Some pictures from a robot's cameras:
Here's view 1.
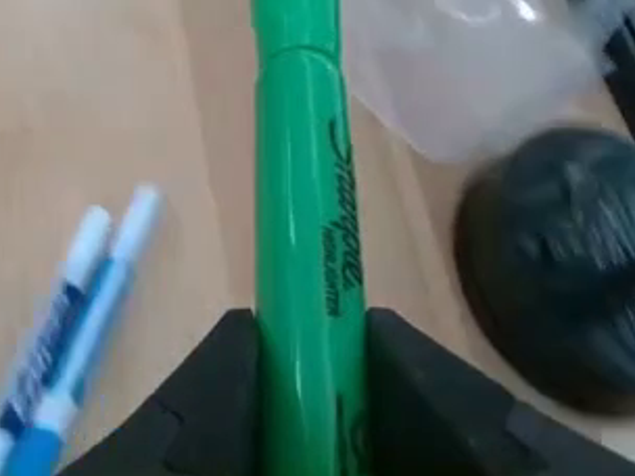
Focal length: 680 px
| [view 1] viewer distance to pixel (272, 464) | 0.09 m. |
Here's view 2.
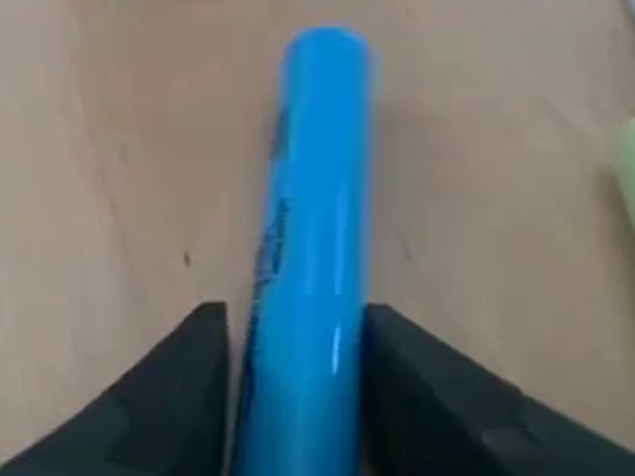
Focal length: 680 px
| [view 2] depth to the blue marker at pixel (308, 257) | 0.10 m. |
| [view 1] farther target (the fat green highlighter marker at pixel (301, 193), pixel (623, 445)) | Pixel (623, 445). |
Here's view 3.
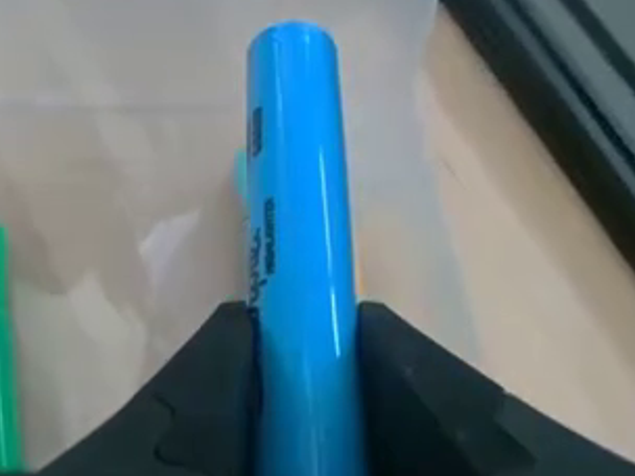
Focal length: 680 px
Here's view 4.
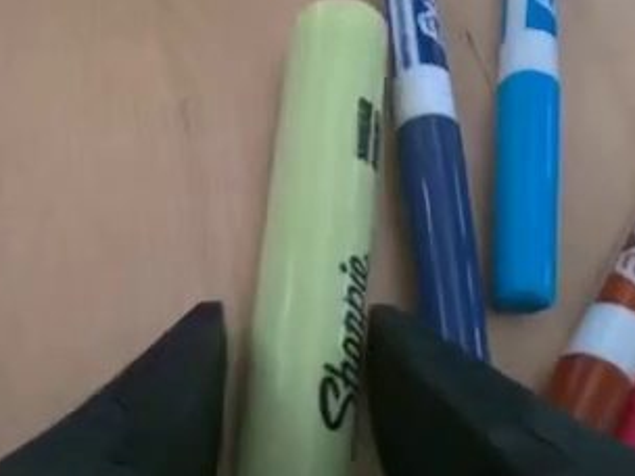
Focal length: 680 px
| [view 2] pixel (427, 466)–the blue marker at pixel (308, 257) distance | 0.03 m. |
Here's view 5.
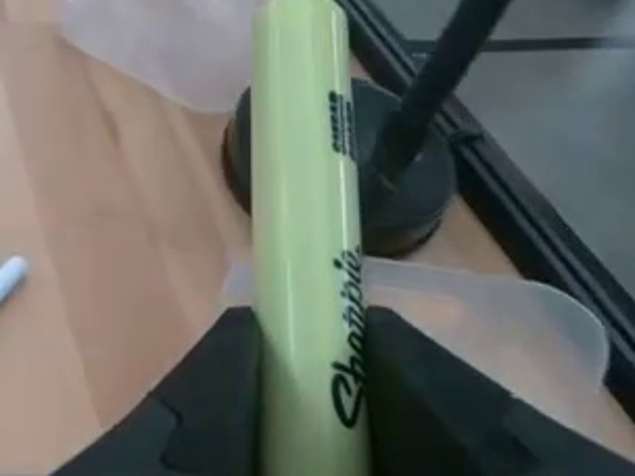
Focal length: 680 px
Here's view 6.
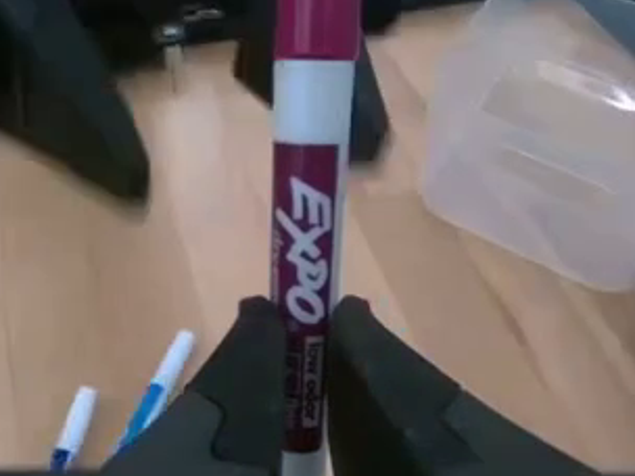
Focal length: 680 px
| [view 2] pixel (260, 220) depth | 0.12 m. |
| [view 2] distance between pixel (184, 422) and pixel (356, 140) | 0.06 m. |
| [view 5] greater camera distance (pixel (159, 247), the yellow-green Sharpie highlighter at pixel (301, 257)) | Pixel (159, 247). |
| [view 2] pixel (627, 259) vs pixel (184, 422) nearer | Pixel (184, 422). |
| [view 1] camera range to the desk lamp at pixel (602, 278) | 0.27 m. |
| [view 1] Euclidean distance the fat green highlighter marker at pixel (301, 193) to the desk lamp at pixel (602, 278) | 0.20 m. |
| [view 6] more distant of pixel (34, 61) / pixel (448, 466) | Pixel (34, 61). |
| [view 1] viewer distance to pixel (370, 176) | 0.29 m. |
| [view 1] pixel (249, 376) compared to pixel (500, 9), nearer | Pixel (249, 376). |
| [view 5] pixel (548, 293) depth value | 0.26 m. |
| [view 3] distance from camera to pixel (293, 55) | 0.13 m. |
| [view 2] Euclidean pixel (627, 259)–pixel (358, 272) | 0.05 m. |
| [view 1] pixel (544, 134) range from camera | 0.30 m. |
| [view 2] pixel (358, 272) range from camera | 0.10 m. |
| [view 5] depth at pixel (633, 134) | 2.33 m. |
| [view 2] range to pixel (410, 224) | 0.12 m. |
